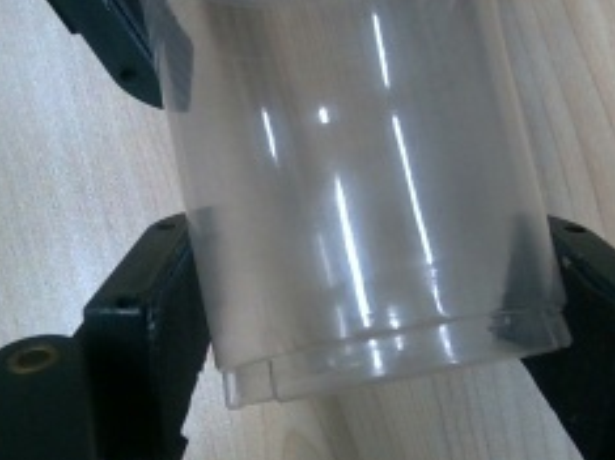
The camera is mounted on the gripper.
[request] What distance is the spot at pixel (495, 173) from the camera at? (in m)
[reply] 0.078 m
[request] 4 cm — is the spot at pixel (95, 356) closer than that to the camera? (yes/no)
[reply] no
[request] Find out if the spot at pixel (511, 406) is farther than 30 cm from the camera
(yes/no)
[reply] no
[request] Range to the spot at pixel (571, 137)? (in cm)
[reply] 18.1 cm
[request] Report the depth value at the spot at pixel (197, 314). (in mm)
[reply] 85 mm
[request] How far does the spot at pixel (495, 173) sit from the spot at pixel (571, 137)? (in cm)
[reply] 12.1 cm
